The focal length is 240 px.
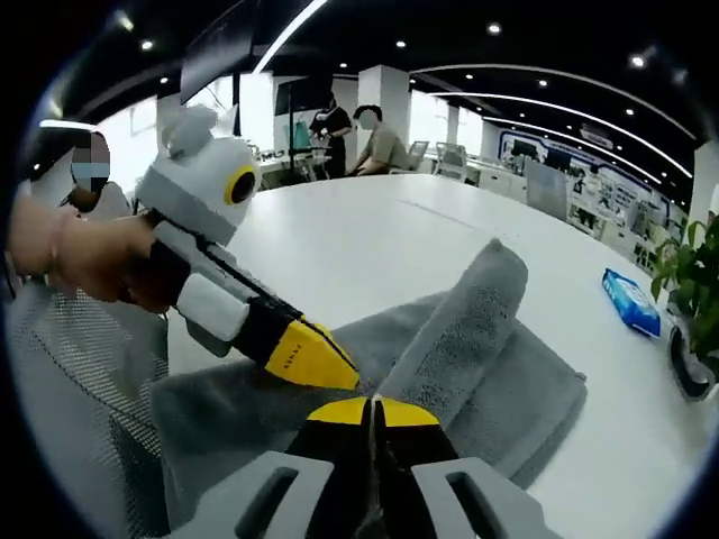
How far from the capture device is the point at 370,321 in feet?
0.71

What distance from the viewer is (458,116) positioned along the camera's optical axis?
169.23 inches

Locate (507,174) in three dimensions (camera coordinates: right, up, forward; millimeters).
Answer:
(1524, 1196, 2075)

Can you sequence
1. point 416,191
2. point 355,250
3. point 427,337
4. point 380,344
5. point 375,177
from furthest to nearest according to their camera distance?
point 375,177 > point 416,191 > point 355,250 > point 380,344 > point 427,337

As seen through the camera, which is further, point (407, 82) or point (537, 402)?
point (407, 82)

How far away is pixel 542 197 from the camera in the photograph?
119.3 cm

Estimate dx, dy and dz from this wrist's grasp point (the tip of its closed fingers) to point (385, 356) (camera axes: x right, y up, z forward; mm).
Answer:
(2, -3, 53)

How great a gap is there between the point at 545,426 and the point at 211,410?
0.825 feet

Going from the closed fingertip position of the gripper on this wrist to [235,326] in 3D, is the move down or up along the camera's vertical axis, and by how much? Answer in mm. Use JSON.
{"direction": "up", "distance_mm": 37}

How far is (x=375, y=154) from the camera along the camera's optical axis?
70.35 inches

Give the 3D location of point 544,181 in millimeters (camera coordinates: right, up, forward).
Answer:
(1196, 695, 1168)

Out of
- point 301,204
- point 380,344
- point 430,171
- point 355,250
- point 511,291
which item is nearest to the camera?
point 511,291

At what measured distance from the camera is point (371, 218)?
0.48 metres

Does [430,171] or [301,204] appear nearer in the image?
[301,204]

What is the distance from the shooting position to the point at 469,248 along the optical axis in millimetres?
378

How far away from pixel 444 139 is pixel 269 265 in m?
5.60

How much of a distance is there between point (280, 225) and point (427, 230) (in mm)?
287

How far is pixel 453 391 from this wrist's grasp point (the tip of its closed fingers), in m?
0.04

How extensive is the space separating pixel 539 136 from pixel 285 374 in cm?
673.7

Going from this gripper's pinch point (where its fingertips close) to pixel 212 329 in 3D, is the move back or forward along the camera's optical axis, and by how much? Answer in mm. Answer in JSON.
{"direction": "back", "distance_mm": 43}

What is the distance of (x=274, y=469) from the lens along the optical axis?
4.6cm

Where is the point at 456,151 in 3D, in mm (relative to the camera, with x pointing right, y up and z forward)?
(1006, 1514, 2263)

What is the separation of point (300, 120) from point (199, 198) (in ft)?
6.00

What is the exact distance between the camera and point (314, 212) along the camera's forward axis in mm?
497

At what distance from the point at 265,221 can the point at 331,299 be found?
1.009 ft

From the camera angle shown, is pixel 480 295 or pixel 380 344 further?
pixel 380 344

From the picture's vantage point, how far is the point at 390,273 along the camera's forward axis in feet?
0.97
